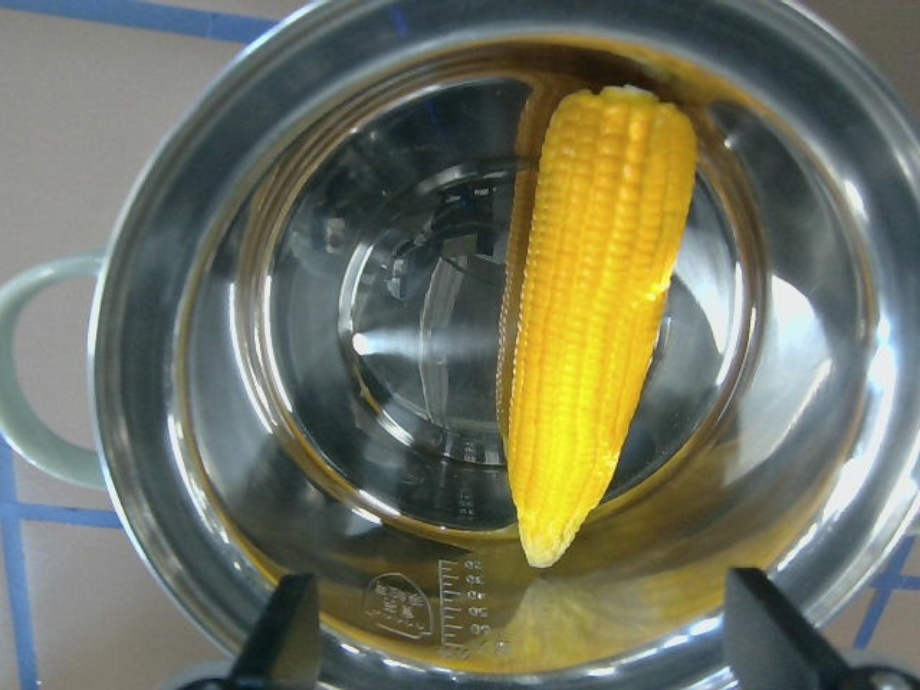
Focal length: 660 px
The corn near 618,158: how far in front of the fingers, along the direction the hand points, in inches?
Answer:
1.6 inches in the pointing direction.
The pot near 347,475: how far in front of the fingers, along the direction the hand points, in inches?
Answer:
3.9 inches in the pointing direction.
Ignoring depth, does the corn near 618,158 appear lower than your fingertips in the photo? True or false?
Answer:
False.
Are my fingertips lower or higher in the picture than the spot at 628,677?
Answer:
The fingertips are higher in the picture.
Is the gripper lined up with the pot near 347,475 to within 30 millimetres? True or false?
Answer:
false
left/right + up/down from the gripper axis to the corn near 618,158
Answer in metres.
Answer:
Move the gripper 0.032 metres right and 0.108 metres up.
